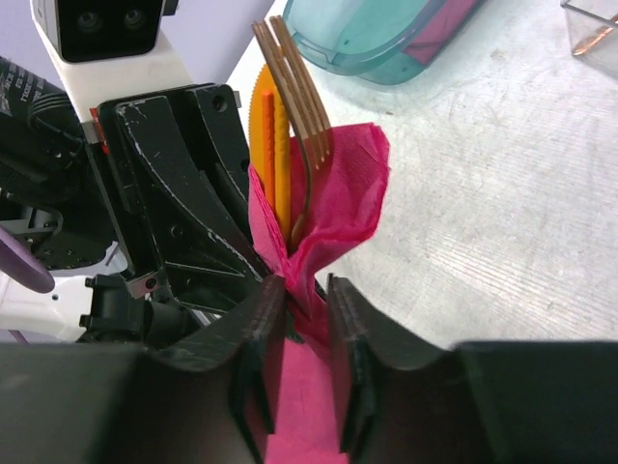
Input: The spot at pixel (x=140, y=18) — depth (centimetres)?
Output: Roughly 16.2cm.
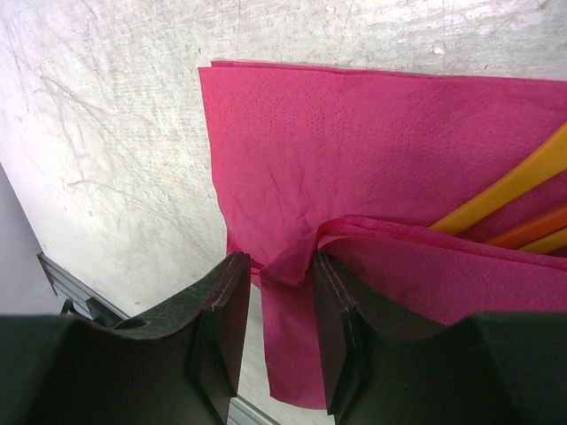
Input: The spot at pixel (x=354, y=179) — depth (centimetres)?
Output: Roughly 13.6cm.
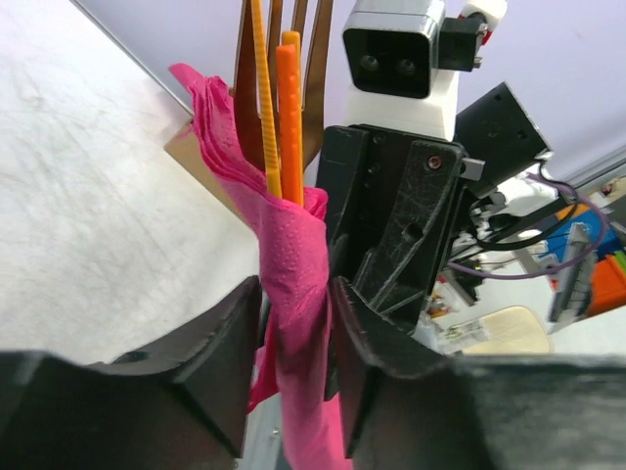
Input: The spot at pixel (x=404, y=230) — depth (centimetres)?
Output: Roughly 17.5cm.
